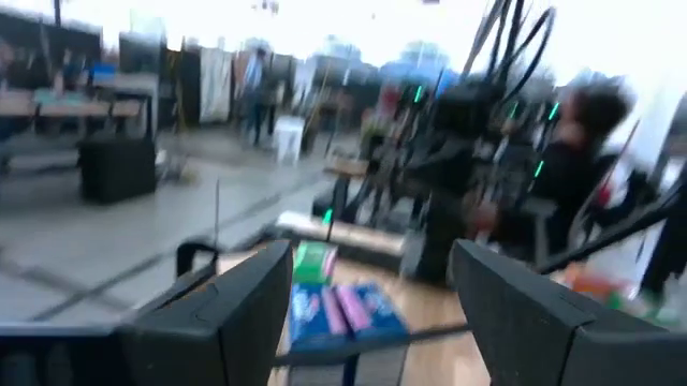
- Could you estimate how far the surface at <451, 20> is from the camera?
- 4.52 meters
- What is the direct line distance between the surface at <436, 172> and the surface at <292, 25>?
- 5.33 meters
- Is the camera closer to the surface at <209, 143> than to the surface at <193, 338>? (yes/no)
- No
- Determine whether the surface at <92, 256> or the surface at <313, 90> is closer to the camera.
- The surface at <92, 256>
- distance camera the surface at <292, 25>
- 5.02 meters
